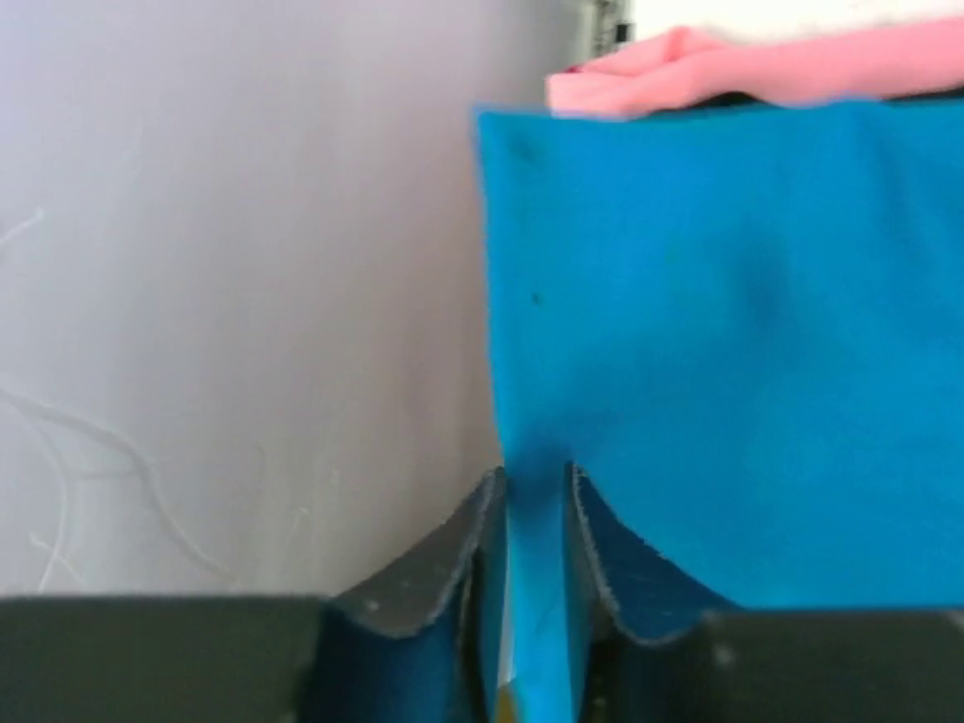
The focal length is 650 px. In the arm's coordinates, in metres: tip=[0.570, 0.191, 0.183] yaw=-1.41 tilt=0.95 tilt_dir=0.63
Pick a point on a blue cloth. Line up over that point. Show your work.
Blue cloth: pixel (780, 319)
Where the gripper would land: (544, 478)
Offset right in the picture: about 0.043 m
Offset up in the picture: about 0.039 m
Picture right, in the arm's axes = (cos(yaw), sin(yaw)) = (cos(-1.41), sin(-1.41)) = (0.160, -0.987)
Picture up, in the arm's axes = (-sin(yaw), cos(yaw)) = (0.987, 0.160)
Move = offset right * picture right + offset up * picture up = 0.043 * (0.160, -0.987) + 0.039 * (0.987, 0.160) = (0.045, -0.036) m
New position = tip + move = (0.570, 0.191) + (0.045, -0.036) = (0.615, 0.155) m
Length of the move = sqrt(0.045^2 + (-0.036)^2) = 0.058 m
Lined up to begin with (within 0.02 m)? 0.058 >= 0.02, so no
